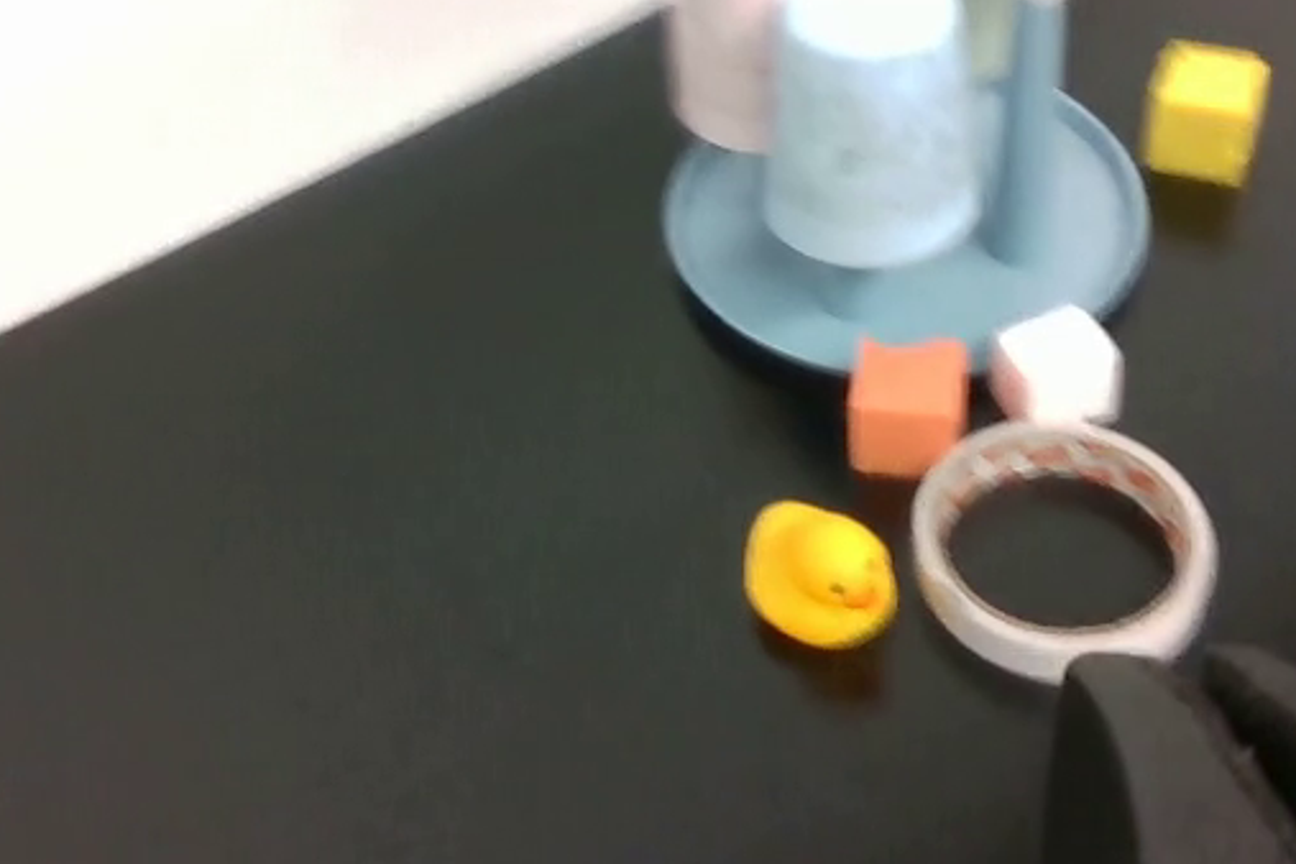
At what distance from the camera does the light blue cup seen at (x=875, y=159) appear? It's 52.3 centimeters away.
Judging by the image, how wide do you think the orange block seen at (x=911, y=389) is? About 4.0 centimeters, judging by the image.
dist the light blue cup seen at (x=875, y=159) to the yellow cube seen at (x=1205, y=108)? Roughly 19.0 centimeters.
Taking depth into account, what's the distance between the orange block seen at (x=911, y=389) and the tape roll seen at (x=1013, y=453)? Roughly 4.3 centimeters in a straight line.
